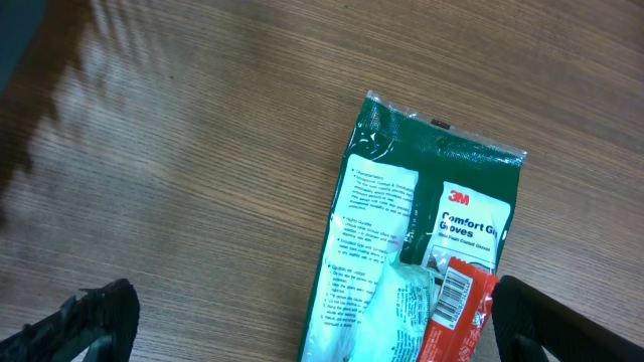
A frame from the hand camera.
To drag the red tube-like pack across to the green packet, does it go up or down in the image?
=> up
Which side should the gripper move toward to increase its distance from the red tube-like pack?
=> left
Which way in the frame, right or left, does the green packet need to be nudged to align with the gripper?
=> left
